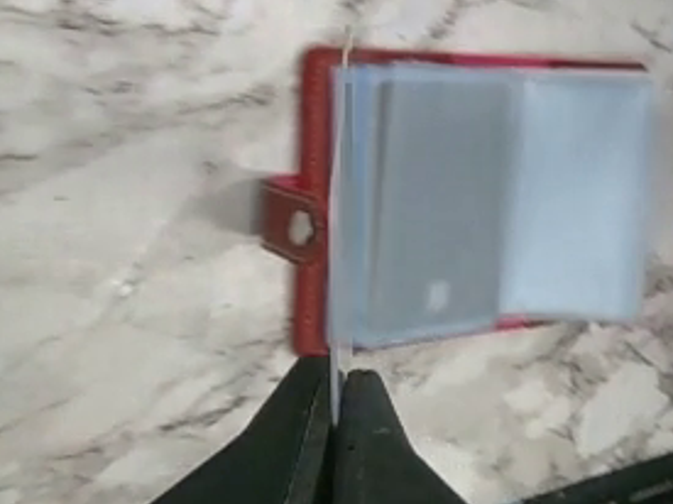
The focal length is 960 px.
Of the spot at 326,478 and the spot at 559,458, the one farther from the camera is the spot at 559,458.
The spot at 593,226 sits 36.7 cm from the camera.
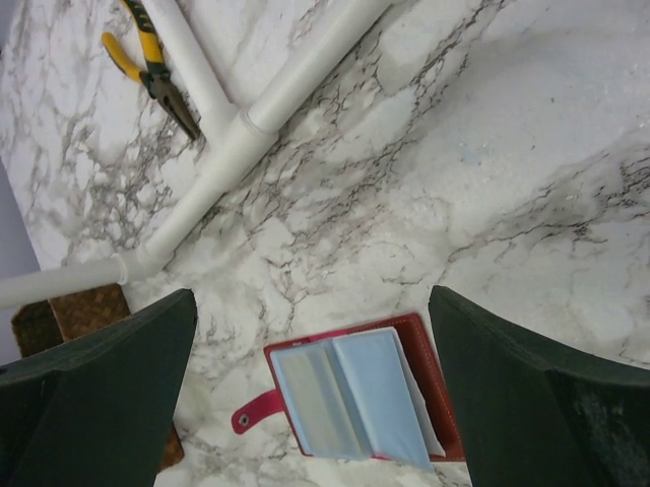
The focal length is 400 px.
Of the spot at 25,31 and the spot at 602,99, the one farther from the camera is the spot at 25,31.
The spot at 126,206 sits 46.0 cm from the camera.
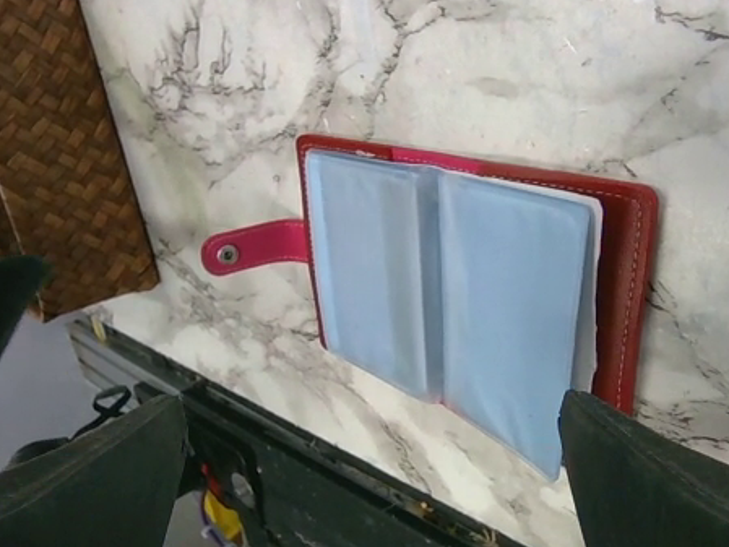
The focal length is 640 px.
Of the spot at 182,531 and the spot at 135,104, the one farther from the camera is the spot at 182,531.
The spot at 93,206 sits 43.1 cm from the camera.
